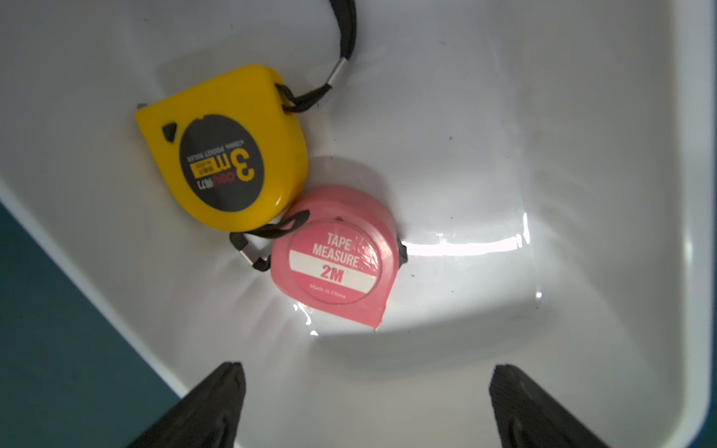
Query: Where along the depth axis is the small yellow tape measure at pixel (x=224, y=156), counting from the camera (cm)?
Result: It's roughly 10.9 centimeters from the lens.
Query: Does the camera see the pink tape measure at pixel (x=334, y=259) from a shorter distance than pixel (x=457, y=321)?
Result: Yes
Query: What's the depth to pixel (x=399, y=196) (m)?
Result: 0.131 meters from the camera.
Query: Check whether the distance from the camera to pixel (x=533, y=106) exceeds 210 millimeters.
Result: No
